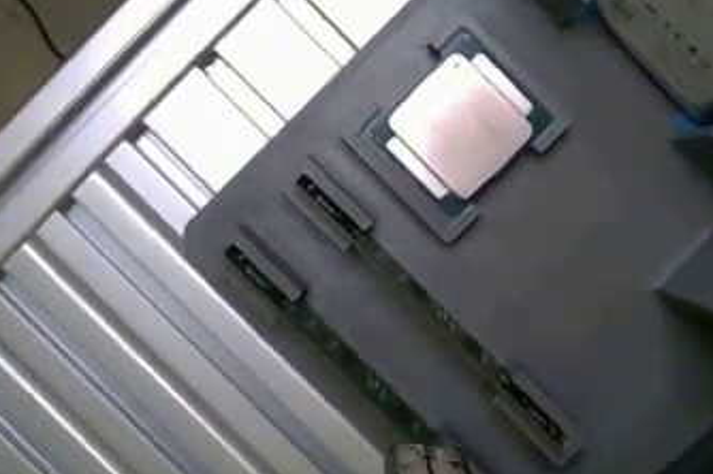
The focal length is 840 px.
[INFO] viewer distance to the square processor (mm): 305
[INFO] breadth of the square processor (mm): 48
